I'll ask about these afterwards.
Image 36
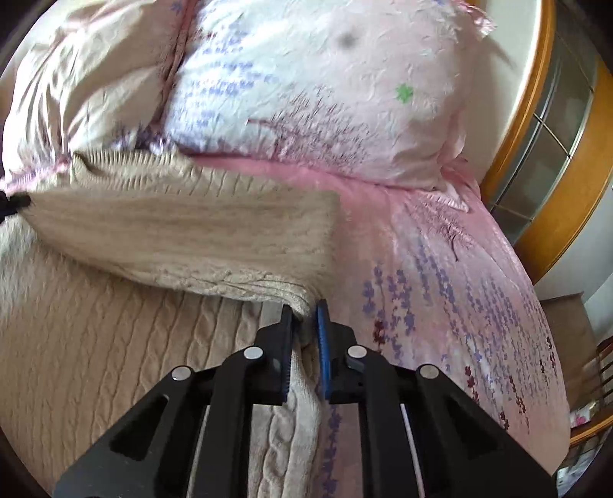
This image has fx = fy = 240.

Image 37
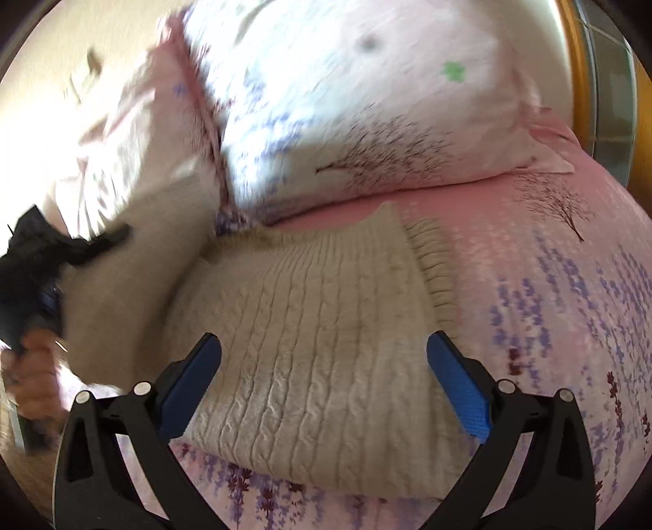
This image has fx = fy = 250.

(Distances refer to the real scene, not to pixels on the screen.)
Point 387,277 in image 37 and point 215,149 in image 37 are 266 mm apart.
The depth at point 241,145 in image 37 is 257 mm.
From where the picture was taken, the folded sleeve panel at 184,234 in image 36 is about 166 mm away.
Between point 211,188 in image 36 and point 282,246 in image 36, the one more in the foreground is point 282,246 in image 36.
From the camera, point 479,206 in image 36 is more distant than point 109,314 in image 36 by 222 mm.
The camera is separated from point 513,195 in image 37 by 200 mm.
